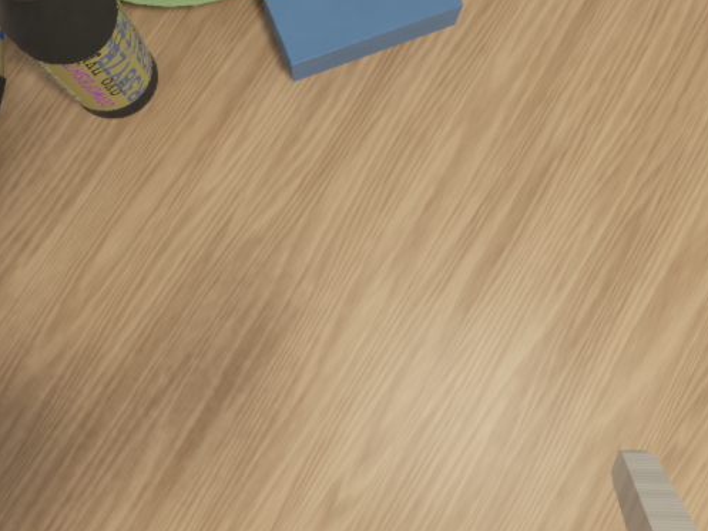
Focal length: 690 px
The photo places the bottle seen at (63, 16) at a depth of 0.281 m.
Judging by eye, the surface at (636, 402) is 0.385 m from the camera.
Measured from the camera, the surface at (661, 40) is 0.407 m away.
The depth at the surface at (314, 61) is 0.375 m.
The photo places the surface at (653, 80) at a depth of 0.404 m.
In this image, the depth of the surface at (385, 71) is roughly 0.397 m.
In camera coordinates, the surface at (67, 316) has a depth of 0.374 m.
